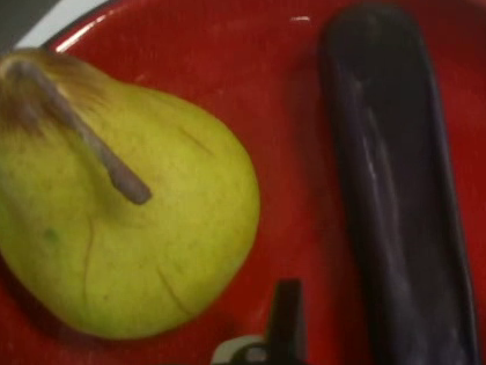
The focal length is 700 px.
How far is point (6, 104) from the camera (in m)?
0.163
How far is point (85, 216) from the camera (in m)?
0.174
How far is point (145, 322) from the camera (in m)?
0.193
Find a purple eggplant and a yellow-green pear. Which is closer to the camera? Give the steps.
Purple eggplant: at (403, 232), depth ≈ 21.4 cm
Yellow-green pear: at (112, 209), depth ≈ 17.4 cm
Compare the depths: 17.4 < 21.4
Closer: yellow-green pear
